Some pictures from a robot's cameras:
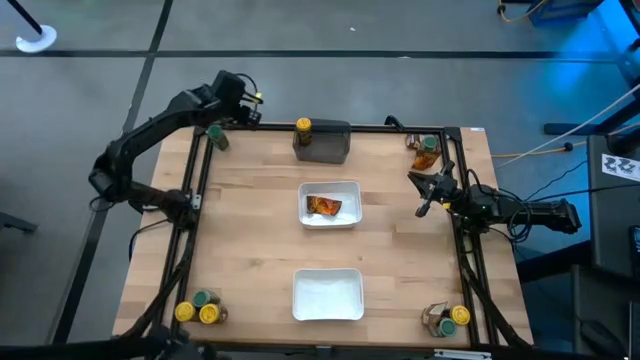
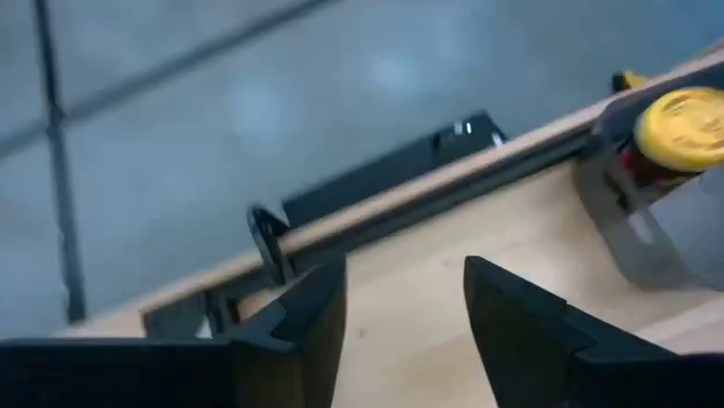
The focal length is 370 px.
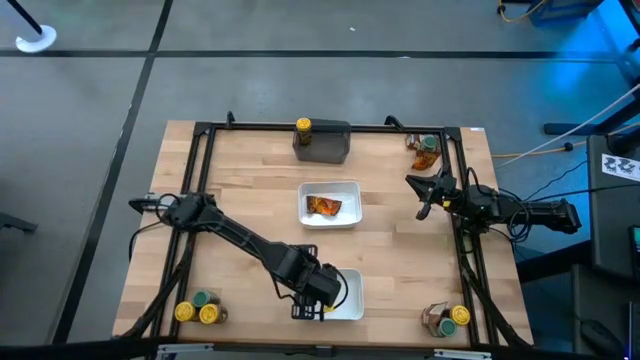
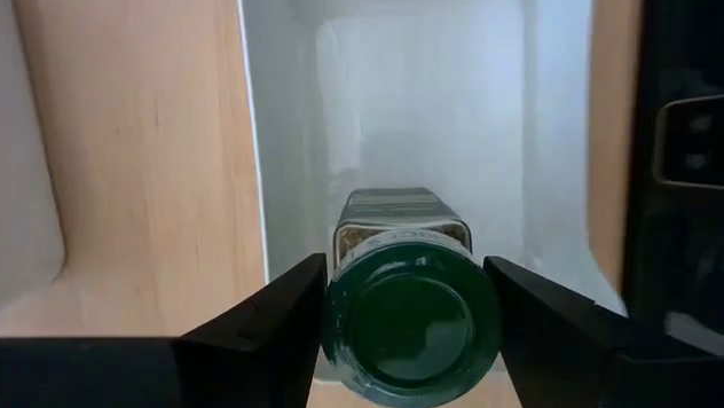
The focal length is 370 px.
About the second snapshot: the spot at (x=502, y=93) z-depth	4ft
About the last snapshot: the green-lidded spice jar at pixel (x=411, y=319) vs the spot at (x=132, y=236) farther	the spot at (x=132, y=236)
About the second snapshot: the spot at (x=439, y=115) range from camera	4ft
